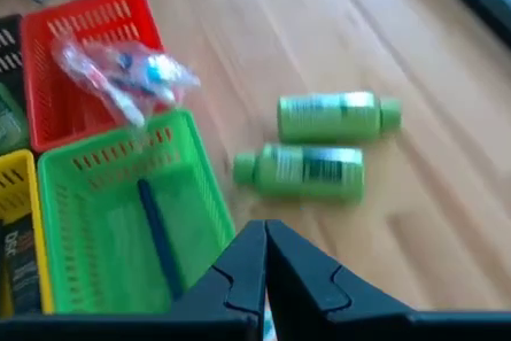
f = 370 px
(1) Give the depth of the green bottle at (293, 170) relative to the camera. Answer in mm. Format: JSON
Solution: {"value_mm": 277}
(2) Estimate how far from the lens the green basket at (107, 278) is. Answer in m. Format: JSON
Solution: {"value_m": 0.274}
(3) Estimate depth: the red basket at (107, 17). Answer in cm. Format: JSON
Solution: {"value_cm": 35.4}
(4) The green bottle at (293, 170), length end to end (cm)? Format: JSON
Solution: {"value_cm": 9.5}
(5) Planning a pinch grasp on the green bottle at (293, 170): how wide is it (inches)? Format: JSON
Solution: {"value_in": 1.5}
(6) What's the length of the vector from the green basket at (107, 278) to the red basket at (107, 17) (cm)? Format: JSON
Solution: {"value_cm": 24.1}
